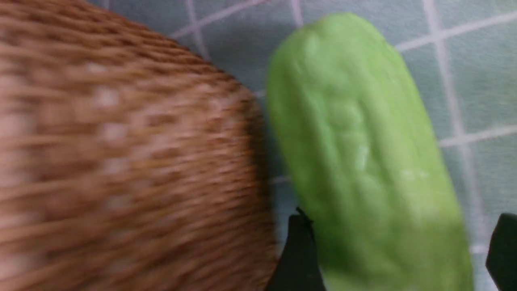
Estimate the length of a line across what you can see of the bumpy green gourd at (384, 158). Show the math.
Physical span ≈ 4.8 cm
Endpoints: (294, 188), (436, 141)
Apparent span = √((436 − 294)² + (188 − 141)²) = 150 px
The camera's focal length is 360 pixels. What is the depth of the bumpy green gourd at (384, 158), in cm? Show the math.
Distance = focal length × physical span / apparent span = 360 × 4.8 / 150 = 11.5 cm
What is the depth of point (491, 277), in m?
0.104
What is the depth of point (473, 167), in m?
0.141
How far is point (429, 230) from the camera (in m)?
0.103
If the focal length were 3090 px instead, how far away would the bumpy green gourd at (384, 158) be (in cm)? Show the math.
Distance = focal length × physical span / apparent span = 3090 × 4.8 / 150 = 98.9 cm
